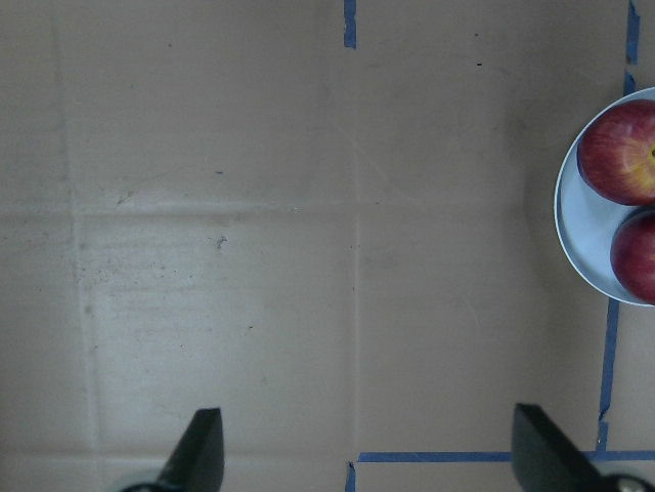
the plate at (587, 219) forward offset from the gripper tips along the gripper's pointing direction: 0.26 m
forward gap from the jaw tips along the gripper's pointing direction to the apple at (617, 144): 0.19 m
the apple at (617, 144) left-right offset from the jaws: 0.19 m right
end effector lateral offset to the plate at (587, 219): 0.21 m right
up/down move to align with the plate at (587, 219) (tool frame): 0.06 m up
TCP vertical move in camera frame for the apple at (617, 144): Up
